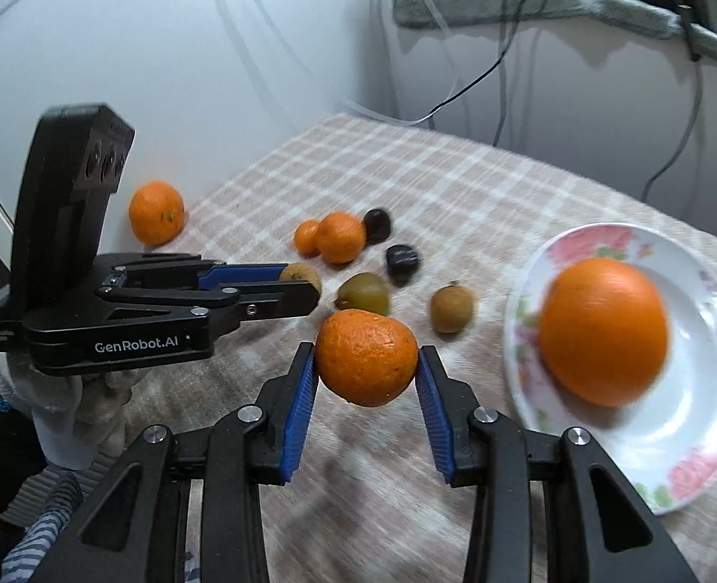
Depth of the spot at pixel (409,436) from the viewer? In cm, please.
15.1 cm
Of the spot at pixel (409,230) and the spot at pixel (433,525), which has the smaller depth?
The spot at pixel (433,525)
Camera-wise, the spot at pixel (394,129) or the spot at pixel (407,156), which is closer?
The spot at pixel (407,156)
